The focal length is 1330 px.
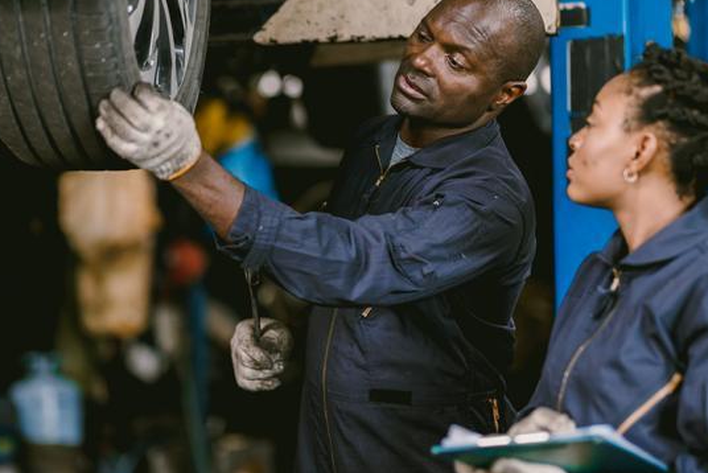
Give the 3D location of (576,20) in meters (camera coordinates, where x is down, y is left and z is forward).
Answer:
(-0.52, -0.54, 3.19)

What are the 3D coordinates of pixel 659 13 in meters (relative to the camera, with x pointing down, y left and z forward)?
(-0.55, -0.75, 3.26)

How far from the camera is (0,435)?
5.71m

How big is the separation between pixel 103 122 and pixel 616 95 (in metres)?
0.88

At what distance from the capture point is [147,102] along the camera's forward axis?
2.29 metres

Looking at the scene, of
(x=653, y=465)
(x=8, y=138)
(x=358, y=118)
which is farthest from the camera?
(x=358, y=118)

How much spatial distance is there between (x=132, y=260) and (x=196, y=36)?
3.33 m

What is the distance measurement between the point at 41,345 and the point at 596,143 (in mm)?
4951

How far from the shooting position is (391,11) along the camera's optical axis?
3.14 metres

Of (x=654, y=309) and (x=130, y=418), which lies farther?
(x=130, y=418)

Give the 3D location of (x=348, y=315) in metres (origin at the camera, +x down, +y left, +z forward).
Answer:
(0.16, 0.01, 2.76)

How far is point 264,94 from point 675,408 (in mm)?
4499

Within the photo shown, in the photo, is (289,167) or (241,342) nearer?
(241,342)

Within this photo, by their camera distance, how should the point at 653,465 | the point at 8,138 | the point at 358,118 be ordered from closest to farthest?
1. the point at 653,465
2. the point at 8,138
3. the point at 358,118

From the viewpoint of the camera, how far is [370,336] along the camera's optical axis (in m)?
2.73

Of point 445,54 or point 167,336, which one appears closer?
point 445,54

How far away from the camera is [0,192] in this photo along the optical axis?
20.5ft

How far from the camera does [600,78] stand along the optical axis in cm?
319

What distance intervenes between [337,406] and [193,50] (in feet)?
2.68

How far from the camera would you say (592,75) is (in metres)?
3.19

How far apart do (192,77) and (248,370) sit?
0.65 m

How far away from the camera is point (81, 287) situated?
611cm

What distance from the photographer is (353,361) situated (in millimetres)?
2738
